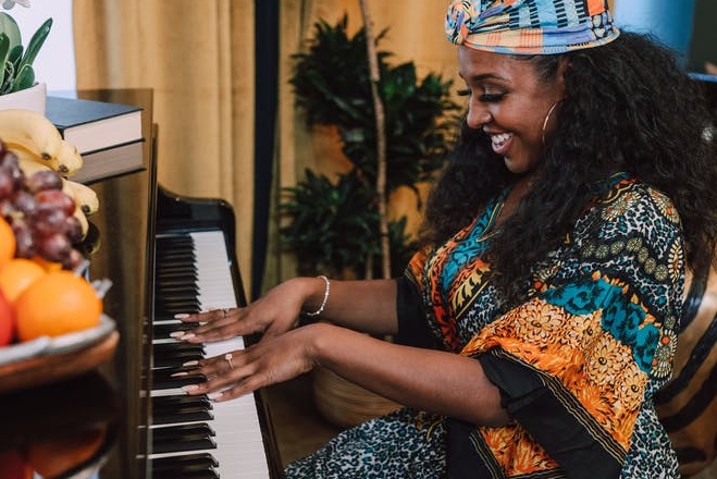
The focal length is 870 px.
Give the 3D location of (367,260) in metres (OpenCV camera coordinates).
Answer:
(0.03, 0.08, 3.37)

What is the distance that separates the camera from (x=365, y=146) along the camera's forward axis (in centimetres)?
336

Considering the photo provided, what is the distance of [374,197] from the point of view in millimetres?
3443

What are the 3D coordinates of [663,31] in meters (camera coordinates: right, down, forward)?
(1.59, -1.10, 4.67)

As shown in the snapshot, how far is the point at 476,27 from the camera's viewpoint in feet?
4.88

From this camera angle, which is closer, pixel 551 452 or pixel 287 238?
pixel 551 452

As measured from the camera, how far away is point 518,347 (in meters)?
1.36

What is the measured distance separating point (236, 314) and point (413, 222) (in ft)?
8.07

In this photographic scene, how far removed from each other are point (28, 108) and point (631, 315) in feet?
3.48

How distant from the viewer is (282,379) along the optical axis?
4.33 ft

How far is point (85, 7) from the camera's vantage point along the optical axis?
9.27ft

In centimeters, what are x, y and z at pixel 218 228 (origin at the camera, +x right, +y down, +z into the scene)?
(-34, -3, 208)

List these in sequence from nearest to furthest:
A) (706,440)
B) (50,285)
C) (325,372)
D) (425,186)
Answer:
(50,285)
(706,440)
(325,372)
(425,186)

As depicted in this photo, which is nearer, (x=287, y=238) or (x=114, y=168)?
(x=114, y=168)

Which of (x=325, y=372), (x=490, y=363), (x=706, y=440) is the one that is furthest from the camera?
(x=325, y=372)

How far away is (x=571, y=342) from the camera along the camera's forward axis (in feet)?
4.48

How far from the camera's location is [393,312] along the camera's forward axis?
1.83 metres

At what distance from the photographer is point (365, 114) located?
3295 millimetres

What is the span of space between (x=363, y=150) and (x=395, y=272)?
54 cm

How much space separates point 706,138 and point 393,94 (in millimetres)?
1724

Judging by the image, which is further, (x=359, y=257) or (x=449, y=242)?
(x=359, y=257)

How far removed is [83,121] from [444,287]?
0.79m

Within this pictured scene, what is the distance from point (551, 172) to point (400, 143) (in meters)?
1.85
